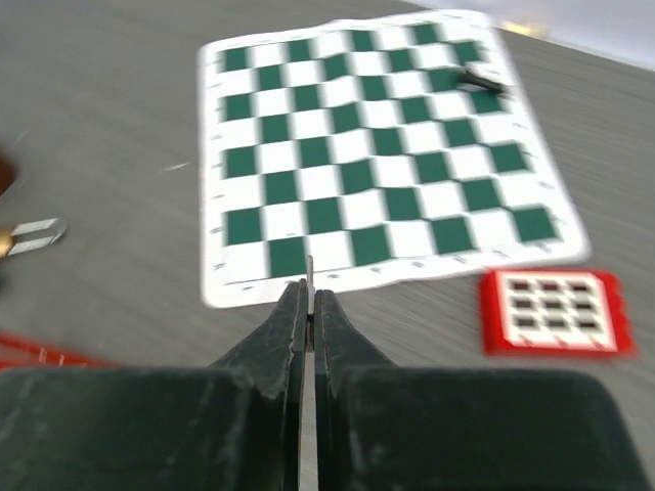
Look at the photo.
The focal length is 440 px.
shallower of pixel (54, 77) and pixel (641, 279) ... Pixel (641, 279)
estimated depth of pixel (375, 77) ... 48.5 cm
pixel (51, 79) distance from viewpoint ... 51.0 cm
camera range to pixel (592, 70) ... 47.7 cm
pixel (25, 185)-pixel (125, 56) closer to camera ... Pixel (25, 185)
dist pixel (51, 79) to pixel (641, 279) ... 64.2 cm
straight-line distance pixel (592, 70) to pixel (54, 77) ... 60.7 cm
